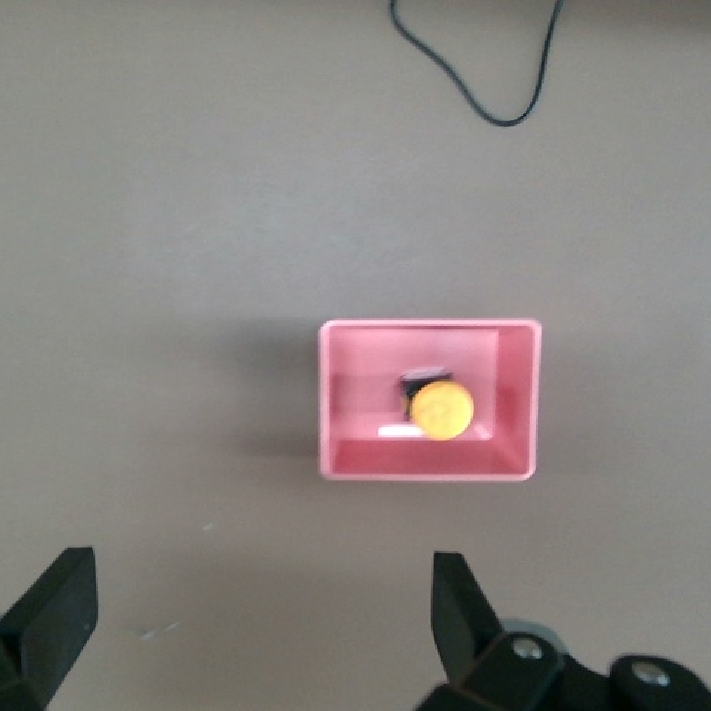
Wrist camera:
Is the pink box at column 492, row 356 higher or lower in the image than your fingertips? Higher
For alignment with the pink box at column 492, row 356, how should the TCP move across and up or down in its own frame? Right 15.8 centimetres, then up 2.8 centimetres
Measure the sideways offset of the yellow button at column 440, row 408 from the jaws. Right 9.9 centimetres
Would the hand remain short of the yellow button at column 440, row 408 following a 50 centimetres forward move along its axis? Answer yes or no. No
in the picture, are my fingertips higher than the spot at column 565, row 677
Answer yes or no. Yes
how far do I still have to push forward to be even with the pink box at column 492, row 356 Around 28.7 centimetres
